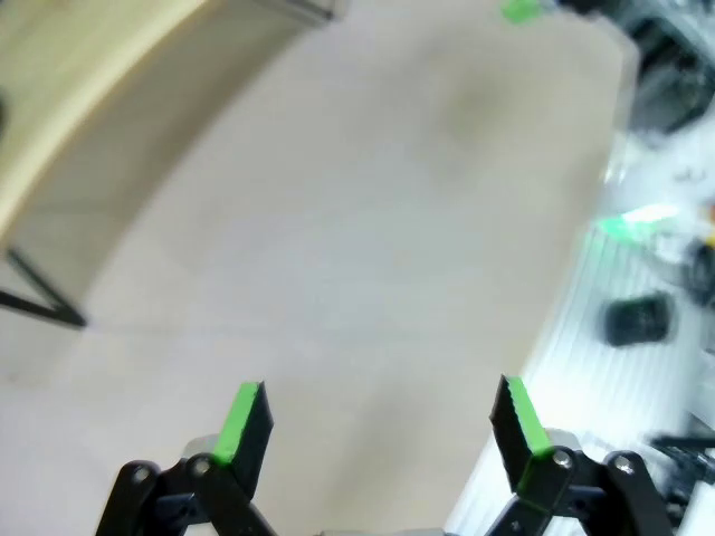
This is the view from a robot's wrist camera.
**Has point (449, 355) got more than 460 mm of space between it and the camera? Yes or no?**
no

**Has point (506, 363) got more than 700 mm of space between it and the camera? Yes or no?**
no

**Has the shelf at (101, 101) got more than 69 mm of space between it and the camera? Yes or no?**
yes

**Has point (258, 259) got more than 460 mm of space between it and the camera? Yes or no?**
no

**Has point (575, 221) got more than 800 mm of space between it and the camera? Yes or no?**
no

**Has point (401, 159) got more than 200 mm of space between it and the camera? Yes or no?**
yes

